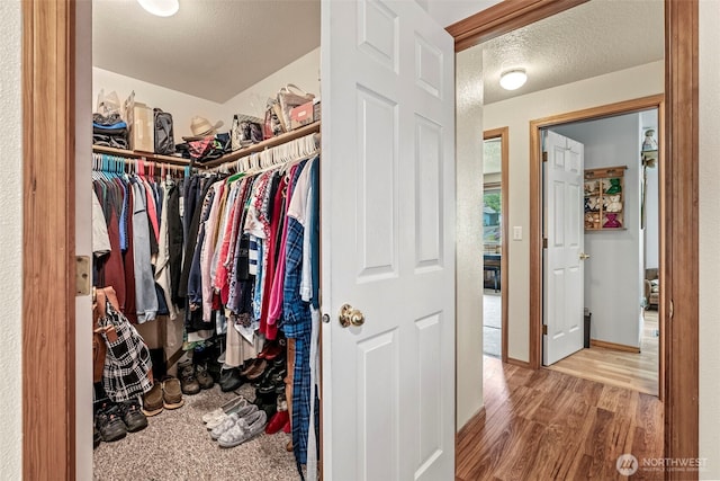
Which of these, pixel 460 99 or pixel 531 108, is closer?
pixel 460 99

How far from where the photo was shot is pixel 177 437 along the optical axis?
1924mm

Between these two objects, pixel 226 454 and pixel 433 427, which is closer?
pixel 433 427

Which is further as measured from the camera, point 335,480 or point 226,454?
point 226,454

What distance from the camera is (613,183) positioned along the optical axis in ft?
11.6

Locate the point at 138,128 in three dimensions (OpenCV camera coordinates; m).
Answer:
(-1.60, -0.81, 2.42)

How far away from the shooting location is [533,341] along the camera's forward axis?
2938mm

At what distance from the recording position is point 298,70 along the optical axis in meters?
2.54

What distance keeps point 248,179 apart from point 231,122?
5.13 ft

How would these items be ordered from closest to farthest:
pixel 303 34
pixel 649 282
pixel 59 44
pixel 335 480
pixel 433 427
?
pixel 59 44
pixel 335 480
pixel 433 427
pixel 303 34
pixel 649 282

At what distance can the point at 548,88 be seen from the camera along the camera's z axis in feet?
9.69

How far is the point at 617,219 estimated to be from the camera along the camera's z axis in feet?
11.2

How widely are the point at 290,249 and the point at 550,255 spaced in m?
2.52

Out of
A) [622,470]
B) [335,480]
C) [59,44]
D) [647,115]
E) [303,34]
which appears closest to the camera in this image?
[59,44]

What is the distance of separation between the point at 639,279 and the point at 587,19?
2535 mm

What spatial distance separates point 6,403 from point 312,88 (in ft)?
7.86

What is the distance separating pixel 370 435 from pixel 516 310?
2.44 metres

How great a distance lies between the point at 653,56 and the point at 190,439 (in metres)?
4.04

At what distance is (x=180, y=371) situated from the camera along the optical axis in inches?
103

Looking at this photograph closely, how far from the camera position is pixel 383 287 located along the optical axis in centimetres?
113

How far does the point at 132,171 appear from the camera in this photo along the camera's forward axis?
2.42m

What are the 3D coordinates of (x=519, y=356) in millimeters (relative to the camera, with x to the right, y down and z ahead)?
(1444, 1051, 3025)

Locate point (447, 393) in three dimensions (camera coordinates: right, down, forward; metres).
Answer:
(0.38, 0.67, 1.47)
